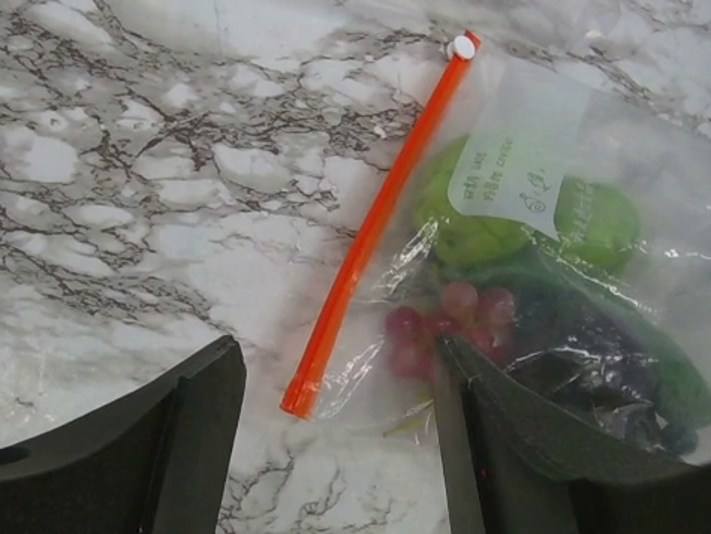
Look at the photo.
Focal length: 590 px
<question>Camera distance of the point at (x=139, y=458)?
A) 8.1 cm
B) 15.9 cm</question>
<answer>A</answer>
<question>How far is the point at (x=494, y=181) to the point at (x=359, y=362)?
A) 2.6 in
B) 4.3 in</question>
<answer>B</answer>
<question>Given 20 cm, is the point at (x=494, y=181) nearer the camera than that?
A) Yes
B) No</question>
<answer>B</answer>
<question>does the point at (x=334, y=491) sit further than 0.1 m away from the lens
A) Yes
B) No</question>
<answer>A</answer>
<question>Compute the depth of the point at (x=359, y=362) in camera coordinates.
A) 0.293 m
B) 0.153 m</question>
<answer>A</answer>
